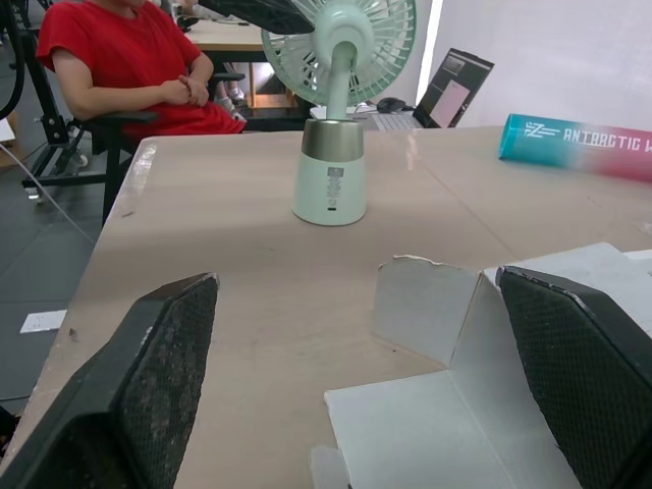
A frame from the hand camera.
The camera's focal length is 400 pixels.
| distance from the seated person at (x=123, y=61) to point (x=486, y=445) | 46.5 inches |
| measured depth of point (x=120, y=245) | 14.7 inches |
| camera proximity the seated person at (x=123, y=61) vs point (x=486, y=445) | point (x=486, y=445) |
